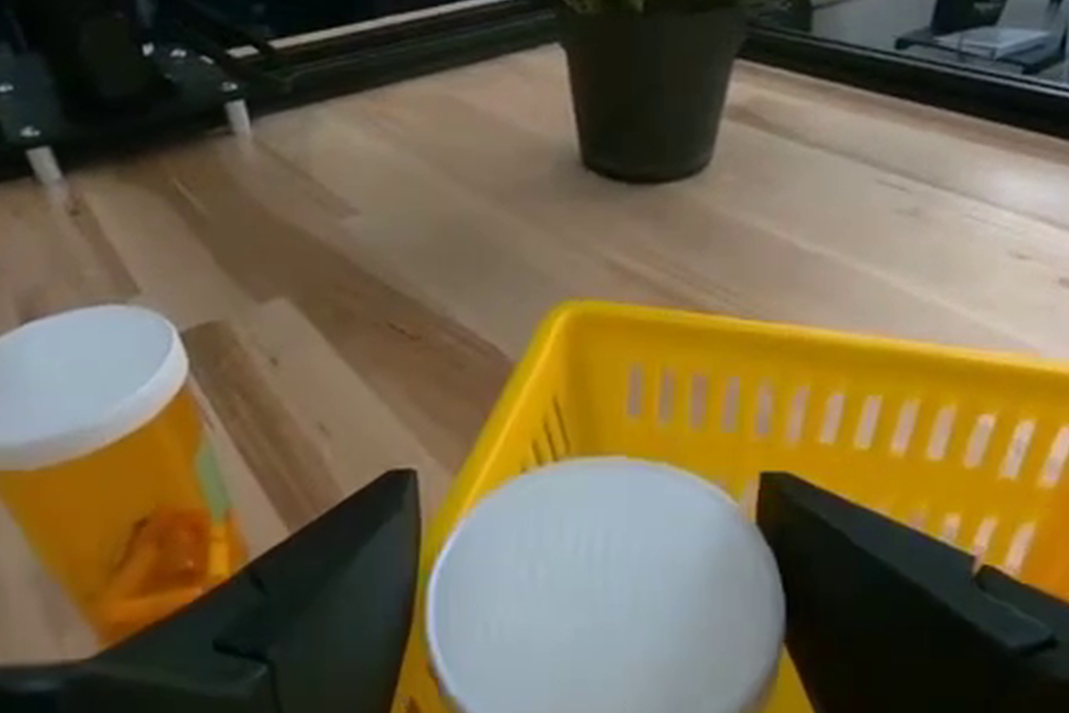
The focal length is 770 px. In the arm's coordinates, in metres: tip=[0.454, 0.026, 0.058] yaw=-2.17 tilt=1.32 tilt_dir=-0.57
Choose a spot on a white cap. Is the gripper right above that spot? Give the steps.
White cap: pixel (603, 615)
Where the gripper would land: (601, 498)
Gap right in the picture ≈ 0.000 m
Gap up in the picture ≈ -0.021 m
Picture right, in the arm's axes = (cos(yaw), sin(yaw)) = (cos(-2.17), sin(-2.17)) = (-0.564, -0.826)
Picture up, in the arm's axes = (-sin(yaw), cos(yaw)) = (0.826, -0.564)
Move = gap right * picture right + gap up * picture up = 0.000 * (-0.564, -0.826) + (-0.021) * (0.826, -0.564) = (-0.017, 0.012) m
Target = tip + move = (0.454, 0.026) + (-0.017, 0.012) = (0.437, 0.038) m
Distance to move = sqrt((-0.017)^2 + 0.012^2) = 0.021 m
Lined up (within 0.02 m)? 0.021 >= 0.02, so no
